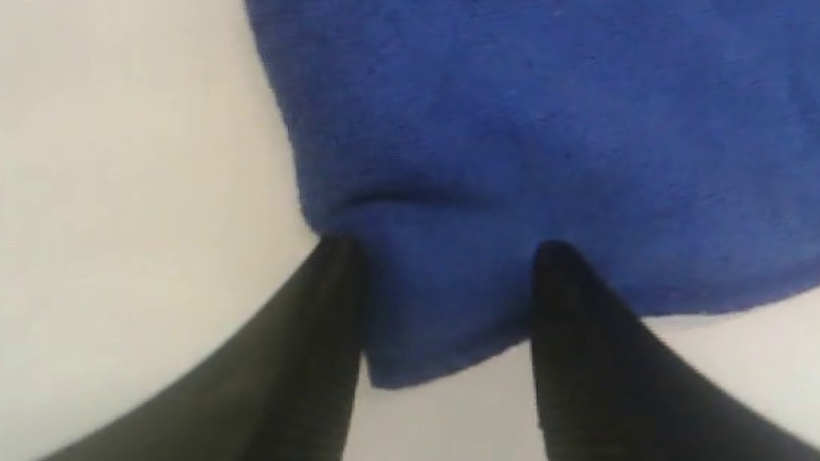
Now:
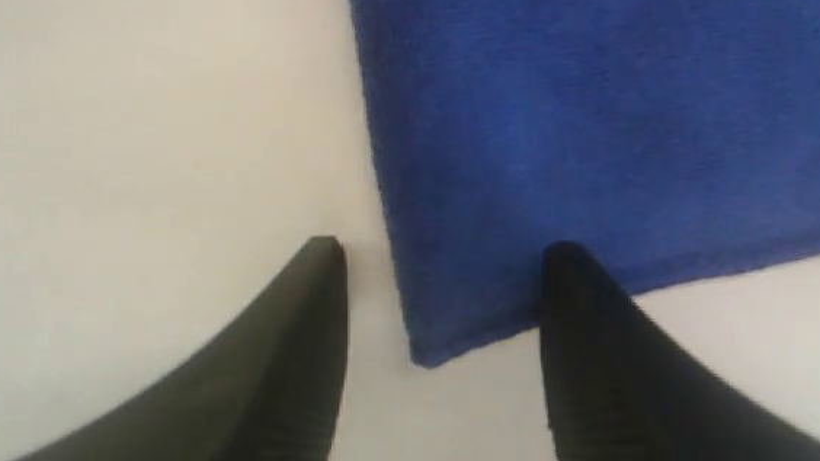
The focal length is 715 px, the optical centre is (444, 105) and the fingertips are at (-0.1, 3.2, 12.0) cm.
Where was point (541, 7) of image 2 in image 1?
[465, 64]
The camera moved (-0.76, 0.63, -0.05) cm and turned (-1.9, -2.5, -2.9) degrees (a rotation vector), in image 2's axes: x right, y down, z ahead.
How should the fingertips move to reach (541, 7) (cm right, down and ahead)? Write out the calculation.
In image 1: (465, 64)
Lens distortion: small
Corrected for the turn = (465, 64) rotated by (1.9, 2.5, 2.9) degrees = (499, 42)
Parallax in x = 499 − 541 = -42 px
Pixels from centre = 499 − 444 = 55 px
Depth = (focal length × move right − pixels from centre × move ahead) / parallax = (715 × (-0.76) − 55 × (-0.05)) / (-42) = (-543.4 − (-2.75)) / (-42) = -540.65 / (-42) = 12.9 cm
Right of the camera = (x − centre x) × depth / focal length = (541 − 444) × 12.9 / 715 = 1.8 cm
Down from the camera = (y − centre y) × depth / focal length = (7 − 105) × 12.9 / 715 = -1.8 cm
Offset = (right, down, depth) − fingertips = (1.8, -1.8, 12.9) − (-0.1, 3.2, 12.0) = (1.9, -5.0, 0.9) cm
Between the fingers? no
